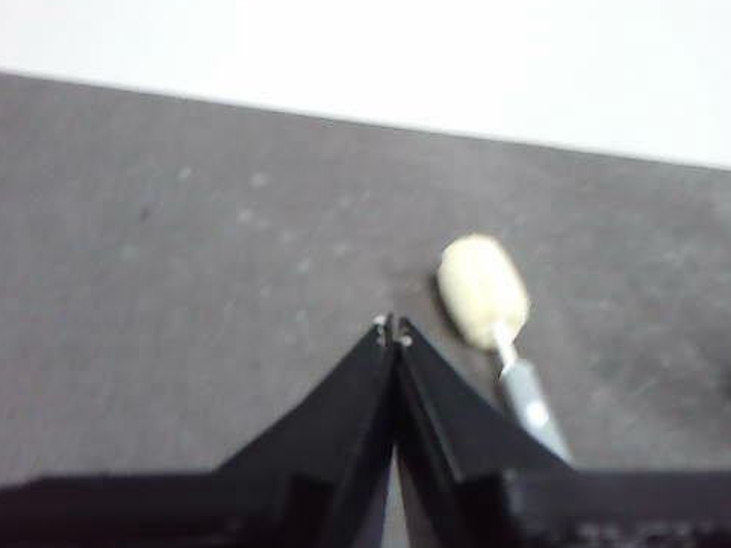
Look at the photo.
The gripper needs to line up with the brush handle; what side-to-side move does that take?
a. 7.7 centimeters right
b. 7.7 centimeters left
a
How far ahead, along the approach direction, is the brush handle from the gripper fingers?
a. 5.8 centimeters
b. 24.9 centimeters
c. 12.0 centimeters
b
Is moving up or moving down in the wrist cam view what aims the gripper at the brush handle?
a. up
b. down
b
